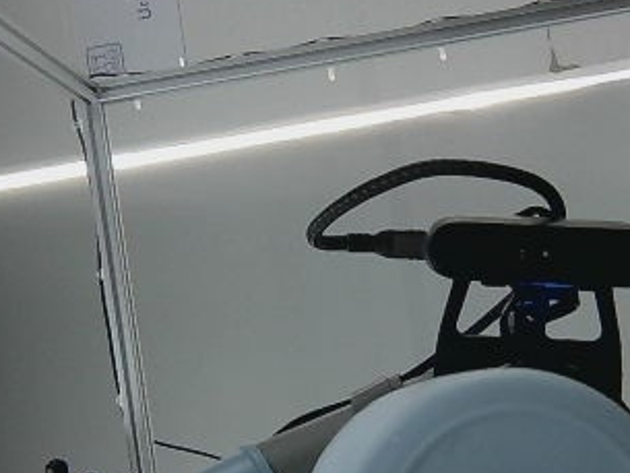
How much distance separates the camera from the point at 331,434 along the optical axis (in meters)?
0.45

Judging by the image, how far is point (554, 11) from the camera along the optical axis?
1.43 m

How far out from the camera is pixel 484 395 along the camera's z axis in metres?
0.17

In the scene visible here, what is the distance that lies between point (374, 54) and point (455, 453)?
1350mm

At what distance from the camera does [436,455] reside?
164 mm

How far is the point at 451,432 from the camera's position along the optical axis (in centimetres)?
16.5

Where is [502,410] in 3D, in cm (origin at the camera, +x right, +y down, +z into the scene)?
(3.3, 3.1, 16.6)

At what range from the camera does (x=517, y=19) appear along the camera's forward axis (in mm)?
1439

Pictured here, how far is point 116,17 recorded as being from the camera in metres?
2.82

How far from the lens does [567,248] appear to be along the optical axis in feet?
1.14

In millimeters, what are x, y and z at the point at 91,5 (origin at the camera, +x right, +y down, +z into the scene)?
(-632, -656, 2833)

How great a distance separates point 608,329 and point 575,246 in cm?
3.2

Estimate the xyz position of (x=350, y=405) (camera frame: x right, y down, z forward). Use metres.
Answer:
(0.017, 0.082, 0.458)

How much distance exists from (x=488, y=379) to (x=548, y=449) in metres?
0.02

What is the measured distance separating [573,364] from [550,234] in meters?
0.05

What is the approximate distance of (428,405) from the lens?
0.562 ft
